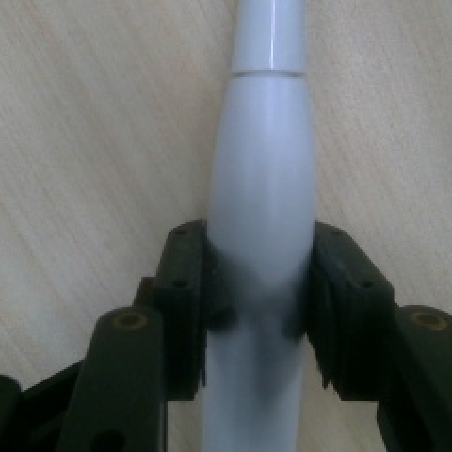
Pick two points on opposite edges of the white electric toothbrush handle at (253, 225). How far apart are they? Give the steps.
Actual size ≈ 2.2 cm
Endpoints: (207, 223), (312, 228)
Size in the image = sqrt((312 - 207)^2 + (228 - 223)^2) = 105 px
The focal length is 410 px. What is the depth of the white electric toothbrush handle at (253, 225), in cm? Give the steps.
Depth = focal length * actual size / size in the image = 410 * 2.2 / 105 = 8.6 cm
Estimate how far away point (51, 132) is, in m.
0.10
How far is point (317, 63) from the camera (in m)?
0.10
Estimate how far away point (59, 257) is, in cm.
11.4
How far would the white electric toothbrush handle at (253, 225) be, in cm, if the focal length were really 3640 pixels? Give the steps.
Depth = focal length * actual size / size in the image = 3640 * 2.2 / 105 = 76.3 cm
